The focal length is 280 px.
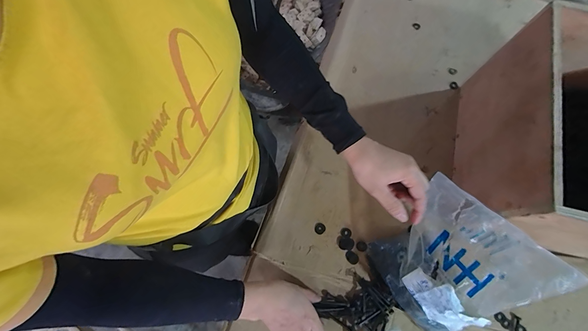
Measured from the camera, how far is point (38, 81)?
5.78 inches

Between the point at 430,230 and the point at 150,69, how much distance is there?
0.45 metres

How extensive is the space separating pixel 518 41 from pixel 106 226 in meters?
0.64

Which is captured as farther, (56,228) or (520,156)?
(520,156)

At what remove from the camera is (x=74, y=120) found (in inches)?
6.41

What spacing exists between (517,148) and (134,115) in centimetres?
47.9

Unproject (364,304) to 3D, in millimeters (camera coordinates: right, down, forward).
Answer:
(127, 249, 501)

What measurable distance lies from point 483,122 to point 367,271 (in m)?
0.34

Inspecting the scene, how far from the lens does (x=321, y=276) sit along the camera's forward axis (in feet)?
1.72

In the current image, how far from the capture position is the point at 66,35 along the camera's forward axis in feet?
0.48

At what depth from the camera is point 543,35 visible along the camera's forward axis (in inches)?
16.79

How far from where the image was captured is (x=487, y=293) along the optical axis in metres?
0.40

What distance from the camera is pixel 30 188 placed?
158 mm

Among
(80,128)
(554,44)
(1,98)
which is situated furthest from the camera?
(554,44)

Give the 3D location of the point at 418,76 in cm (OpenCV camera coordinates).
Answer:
(28.4, -20.3, 64.0)

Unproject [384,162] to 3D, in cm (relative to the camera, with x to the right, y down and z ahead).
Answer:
(11.9, -0.4, 36.9)

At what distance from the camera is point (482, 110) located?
509 mm

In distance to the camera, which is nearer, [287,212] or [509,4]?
[287,212]

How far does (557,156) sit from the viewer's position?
1.135 ft

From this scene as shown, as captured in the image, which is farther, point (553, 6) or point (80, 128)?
point (553, 6)

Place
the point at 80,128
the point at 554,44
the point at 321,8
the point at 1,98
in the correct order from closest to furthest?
the point at 1,98 → the point at 80,128 → the point at 554,44 → the point at 321,8

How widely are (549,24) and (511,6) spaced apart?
1.229ft

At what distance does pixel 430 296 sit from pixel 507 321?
0.21 meters
